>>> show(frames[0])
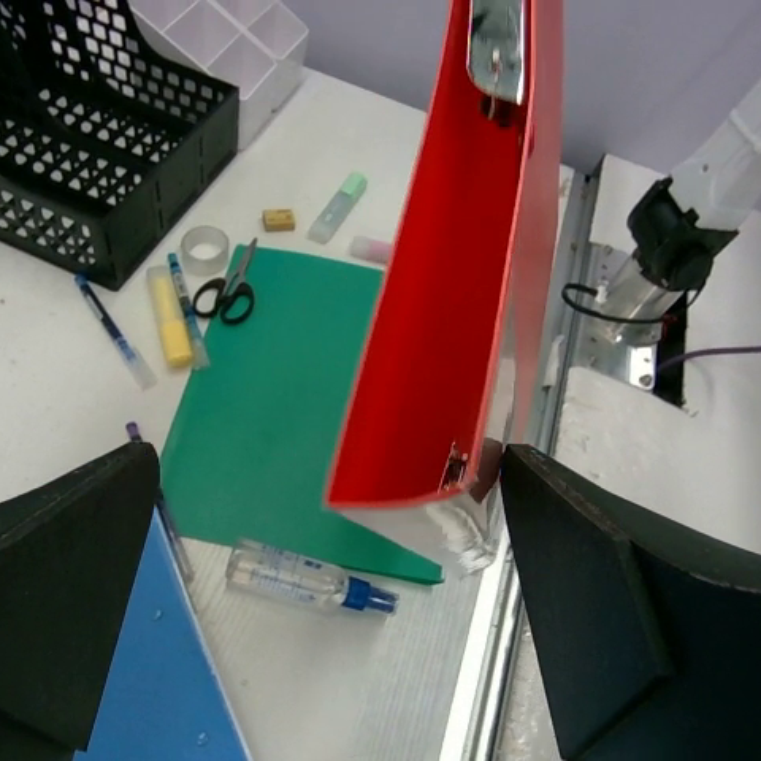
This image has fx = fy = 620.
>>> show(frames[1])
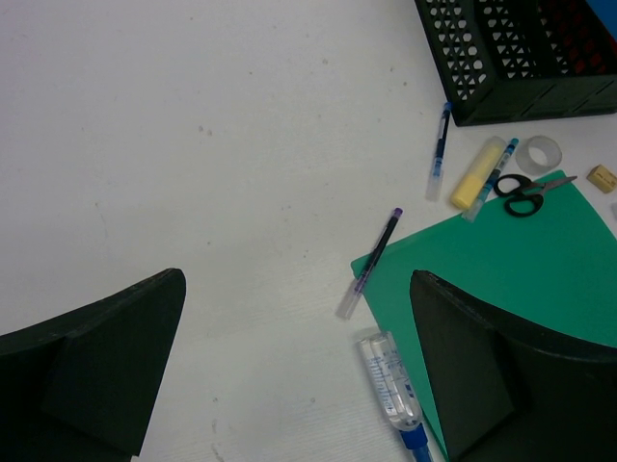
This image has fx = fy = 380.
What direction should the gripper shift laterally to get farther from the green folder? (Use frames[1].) left
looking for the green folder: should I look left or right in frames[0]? left
